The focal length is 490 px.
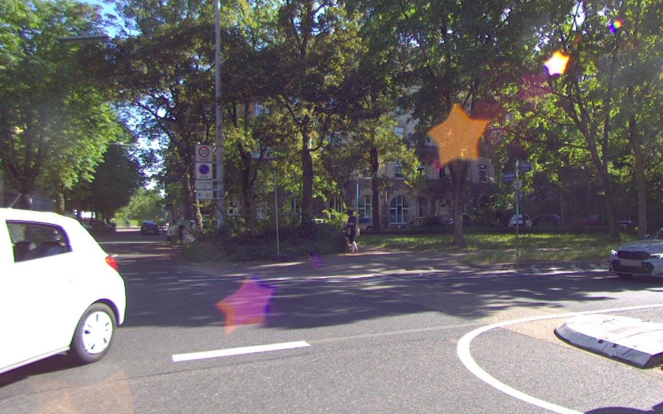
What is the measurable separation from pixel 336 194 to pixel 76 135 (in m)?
28.9

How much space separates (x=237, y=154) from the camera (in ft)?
131

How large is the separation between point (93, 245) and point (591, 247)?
1852cm

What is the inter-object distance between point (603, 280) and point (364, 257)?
7305 mm

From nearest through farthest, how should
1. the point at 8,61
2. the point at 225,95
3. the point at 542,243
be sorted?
the point at 8,61
the point at 225,95
the point at 542,243

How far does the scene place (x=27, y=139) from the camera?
99.4 feet

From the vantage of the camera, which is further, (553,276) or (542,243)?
(542,243)

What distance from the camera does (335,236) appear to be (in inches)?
775

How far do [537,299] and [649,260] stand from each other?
533 cm

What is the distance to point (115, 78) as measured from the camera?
68.5ft

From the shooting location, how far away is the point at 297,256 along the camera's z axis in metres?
16.7

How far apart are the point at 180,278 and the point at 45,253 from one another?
709cm

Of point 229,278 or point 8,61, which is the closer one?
point 229,278

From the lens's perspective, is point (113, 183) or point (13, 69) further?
point (113, 183)

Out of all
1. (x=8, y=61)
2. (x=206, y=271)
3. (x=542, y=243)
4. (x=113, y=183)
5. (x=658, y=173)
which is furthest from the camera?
(x=113, y=183)

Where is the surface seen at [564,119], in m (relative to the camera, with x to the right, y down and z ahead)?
(15.49, -5.61, 31.28)

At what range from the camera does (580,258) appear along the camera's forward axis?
55.5 ft

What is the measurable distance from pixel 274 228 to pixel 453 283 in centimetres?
1158

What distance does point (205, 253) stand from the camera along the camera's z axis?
690 inches

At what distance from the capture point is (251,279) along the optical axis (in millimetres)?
11318

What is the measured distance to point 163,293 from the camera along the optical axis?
931cm

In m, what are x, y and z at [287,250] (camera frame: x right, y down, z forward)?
(-1.46, 1.41, 16.84)

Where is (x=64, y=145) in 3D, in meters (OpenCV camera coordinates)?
(-20.32, -4.51, 39.45)
